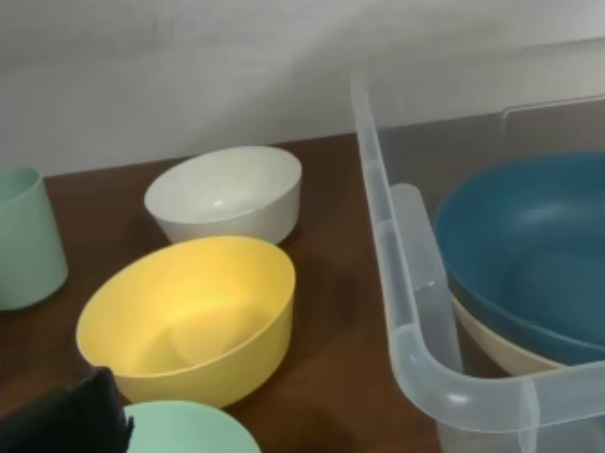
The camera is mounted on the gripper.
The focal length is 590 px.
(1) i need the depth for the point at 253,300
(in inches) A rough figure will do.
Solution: roughly 16 inches
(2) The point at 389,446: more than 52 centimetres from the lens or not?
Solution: no
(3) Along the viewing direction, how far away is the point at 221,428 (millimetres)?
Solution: roughly 278 millimetres
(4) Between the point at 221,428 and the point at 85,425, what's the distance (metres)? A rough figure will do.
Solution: roughly 0.19 metres
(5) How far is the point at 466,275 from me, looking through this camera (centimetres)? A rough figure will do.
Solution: roughly 32 centimetres
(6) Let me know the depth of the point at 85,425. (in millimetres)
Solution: roughly 93 millimetres
